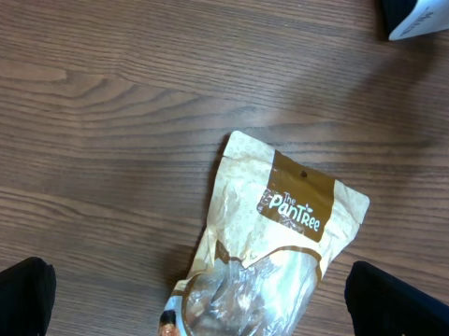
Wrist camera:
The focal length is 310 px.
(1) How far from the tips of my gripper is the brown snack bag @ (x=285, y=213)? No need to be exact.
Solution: The fingertips are 18 cm from the brown snack bag @ (x=285, y=213).
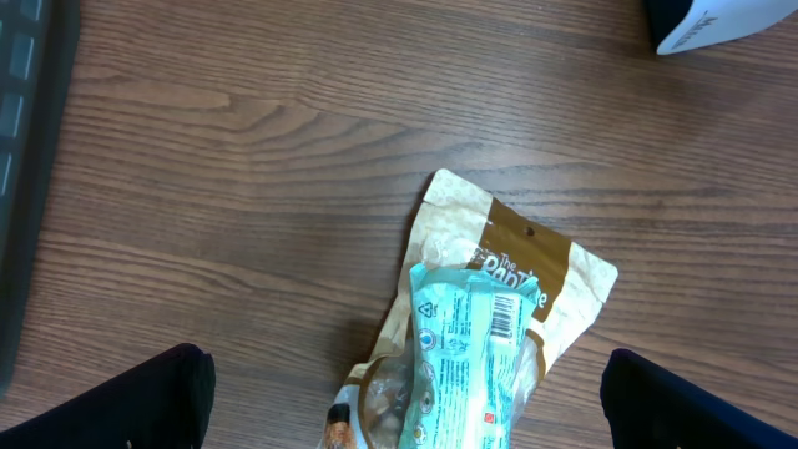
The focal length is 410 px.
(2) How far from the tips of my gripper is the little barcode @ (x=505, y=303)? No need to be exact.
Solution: The fingertips are 16 cm from the little barcode @ (x=505, y=303).
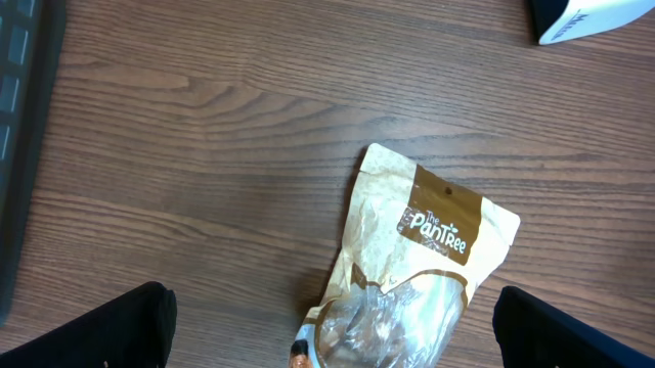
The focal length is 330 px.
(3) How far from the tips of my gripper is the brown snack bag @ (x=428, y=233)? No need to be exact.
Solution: The fingertips are 18 cm from the brown snack bag @ (x=428, y=233).
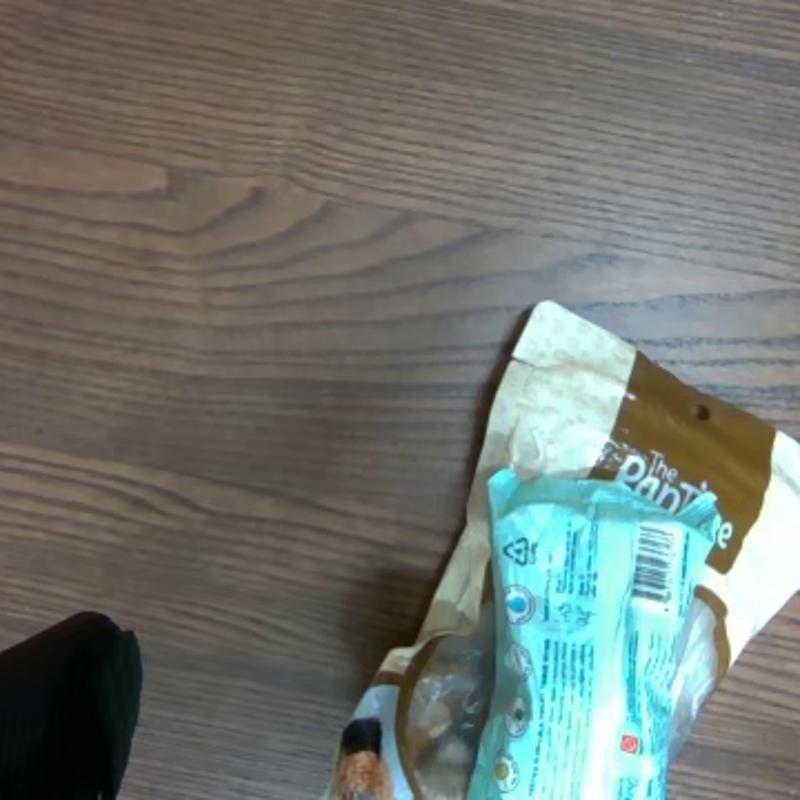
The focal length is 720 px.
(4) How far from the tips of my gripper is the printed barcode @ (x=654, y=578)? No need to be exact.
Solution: The fingertips are 16 cm from the printed barcode @ (x=654, y=578).
